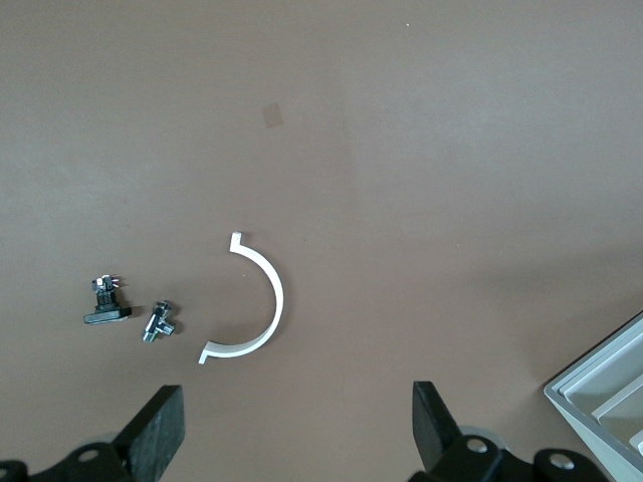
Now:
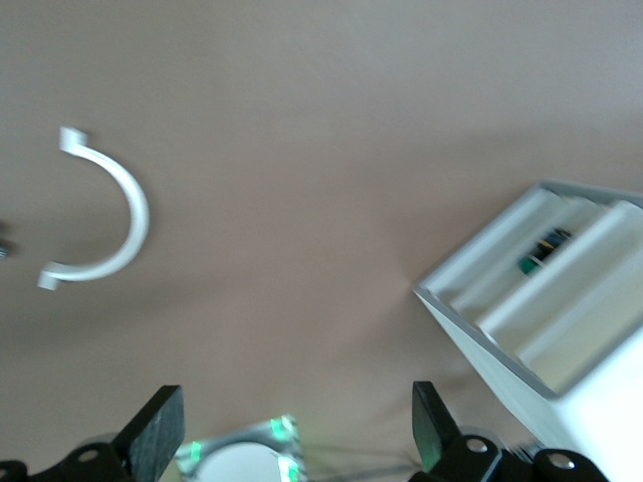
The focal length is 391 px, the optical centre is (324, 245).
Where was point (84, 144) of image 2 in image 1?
[242, 243]
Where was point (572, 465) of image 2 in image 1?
on the gripper
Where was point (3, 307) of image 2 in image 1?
[166, 376]
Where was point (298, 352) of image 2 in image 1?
[415, 447]
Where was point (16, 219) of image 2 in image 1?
[186, 303]
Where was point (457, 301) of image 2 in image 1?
[598, 410]
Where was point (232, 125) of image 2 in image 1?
[362, 225]
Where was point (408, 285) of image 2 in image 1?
[537, 386]
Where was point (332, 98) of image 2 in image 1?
[453, 200]
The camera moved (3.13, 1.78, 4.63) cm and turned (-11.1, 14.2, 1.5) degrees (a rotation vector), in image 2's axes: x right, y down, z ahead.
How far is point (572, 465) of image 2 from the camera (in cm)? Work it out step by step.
Same point in image 1: it moves with the camera, so can't triangulate
Depth by eye ≈ 9.2 cm
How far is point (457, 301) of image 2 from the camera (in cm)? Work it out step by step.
Same point in image 1: (598, 410)
Lens distortion: small
With the camera's turn undone = (598, 410) rotated by (11.1, -14.2, -1.5) degrees = (465, 307)
Parallax in x = 465 - 457 = 8 px, too small to triangulate
Depth by eye ≈ 55.1 cm
